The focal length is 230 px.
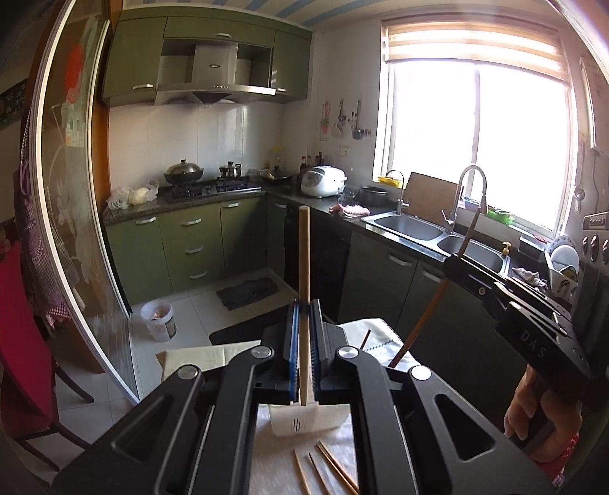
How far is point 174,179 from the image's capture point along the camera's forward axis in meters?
1.522

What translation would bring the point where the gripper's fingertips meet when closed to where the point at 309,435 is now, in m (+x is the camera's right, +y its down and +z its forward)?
(0.013, 0.309, 0.205)

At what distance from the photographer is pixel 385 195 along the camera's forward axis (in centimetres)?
153.3

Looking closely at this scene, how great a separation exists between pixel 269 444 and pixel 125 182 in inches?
82.44

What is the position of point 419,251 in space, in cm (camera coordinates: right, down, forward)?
(50.0, 0.7, 91.9)

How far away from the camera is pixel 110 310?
3.245 feet

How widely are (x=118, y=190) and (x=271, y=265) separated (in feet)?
4.788

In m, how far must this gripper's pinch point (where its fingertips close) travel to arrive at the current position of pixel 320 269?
1.379

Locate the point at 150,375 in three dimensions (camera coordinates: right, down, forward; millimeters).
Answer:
(-909, 754, 1036)

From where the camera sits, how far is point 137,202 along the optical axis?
54.52 inches

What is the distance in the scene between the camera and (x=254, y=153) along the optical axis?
2.183 m

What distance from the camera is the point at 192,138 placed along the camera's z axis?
174.8 cm

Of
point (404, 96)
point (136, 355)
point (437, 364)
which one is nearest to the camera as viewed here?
point (437, 364)

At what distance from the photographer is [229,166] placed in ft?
5.947

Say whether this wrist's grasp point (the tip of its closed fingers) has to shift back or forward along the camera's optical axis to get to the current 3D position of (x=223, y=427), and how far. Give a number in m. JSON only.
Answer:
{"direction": "back", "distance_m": 0.088}

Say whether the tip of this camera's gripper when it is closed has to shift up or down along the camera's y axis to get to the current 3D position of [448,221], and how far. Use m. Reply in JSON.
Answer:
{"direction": "up", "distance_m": 0.188}

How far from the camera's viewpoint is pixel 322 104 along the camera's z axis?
6.013 ft

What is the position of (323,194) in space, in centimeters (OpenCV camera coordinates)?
(14.8, -39.1, 161.3)

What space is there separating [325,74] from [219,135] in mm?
1134

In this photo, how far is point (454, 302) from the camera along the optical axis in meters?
0.814

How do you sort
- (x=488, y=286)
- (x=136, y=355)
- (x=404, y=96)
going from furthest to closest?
1. (x=404, y=96)
2. (x=136, y=355)
3. (x=488, y=286)

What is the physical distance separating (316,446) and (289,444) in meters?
0.049

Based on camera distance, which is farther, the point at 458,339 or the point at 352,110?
the point at 352,110

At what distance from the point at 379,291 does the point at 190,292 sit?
4.794 ft

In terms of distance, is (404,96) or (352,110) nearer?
(404,96)

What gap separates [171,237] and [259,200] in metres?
0.738
